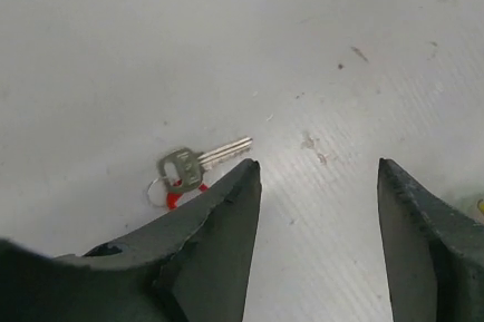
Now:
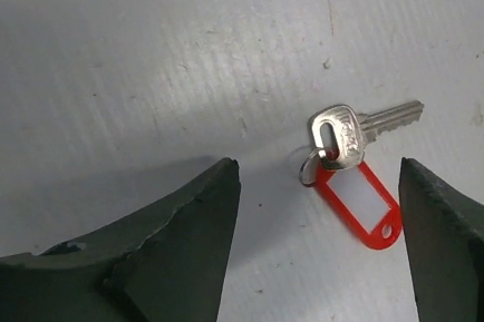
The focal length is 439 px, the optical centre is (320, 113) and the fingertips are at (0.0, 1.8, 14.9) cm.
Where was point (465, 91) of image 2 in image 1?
[291, 124]
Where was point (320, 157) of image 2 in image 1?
[169, 186]
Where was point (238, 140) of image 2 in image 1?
[104, 182]
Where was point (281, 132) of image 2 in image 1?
[136, 172]
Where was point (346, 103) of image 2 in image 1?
[186, 146]
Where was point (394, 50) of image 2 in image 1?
[220, 104]
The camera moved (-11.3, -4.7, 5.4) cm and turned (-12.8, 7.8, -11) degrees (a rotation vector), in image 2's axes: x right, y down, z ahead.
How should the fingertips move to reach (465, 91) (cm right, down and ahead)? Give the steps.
Same point in image 1: (291, 124)
Lens distortion: small
With the camera's turn undone = (291, 124) rotated by (12.8, -7.8, 11) degrees = (237, 13)
Parallax in x = 237 - 465 = -228 px
Pixels from centre = 237 - 320 = -83 px
Depth = (focal length * move right - pixels from centre * move ahead) / parallax = (439 * (-11.3) - (-83) * 5.4) / (-228) = (-4960.7 - (-448.2)) / (-228) = -4512.5 / (-228) = 19.8 cm
Right of the camera = (x - centre x) * depth / focal length = (465 - 320) * 19.8 / 439 = 6.5 cm
Down from the camera = (y - centre y) * depth / focal length = (91 - 113) * 19.8 / 439 = -1.0 cm
Offset = (right, down, depth) - fingertips = (6.5, -1.0, 19.8) - (0.0, 1.8, 14.9) = (6.5, -2.8, 4.9) cm
Between the fingers? no
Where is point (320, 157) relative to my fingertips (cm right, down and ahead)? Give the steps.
Same point in image 1: (169, 186)
Lens distortion: small
With the camera's turn undone = (169, 186) rotated by (12.8, -7.8, 11) degrees = (97, 51)
Parallax in x = 97 - 320 = -223 px
Pixels from centre = 97 - 320 = -223 px
Depth = (focal length * move right - pixels from centre * move ahead) / parallax = (439 * (-11.3) - (-223) * 5.4) / (-223) = (-4960.7 - (-1204.2)) / (-223) = -3756.5 / (-223) = 16.8 cm
Right of the camera = (x - centre x) * depth / focal length = (320 - 320) * 16.8 / 439 = 0.0 cm
Down from the camera = (y - centre y) * depth / focal length = (157 - 113) * 16.8 / 439 = 1.7 cm
Offset = (right, down, depth) - fingertips = (0.0, 1.7, 16.8) - (0.0, 1.8, 14.9) = (0.0, -0.1, 1.9) cm
Between the fingers? maybe
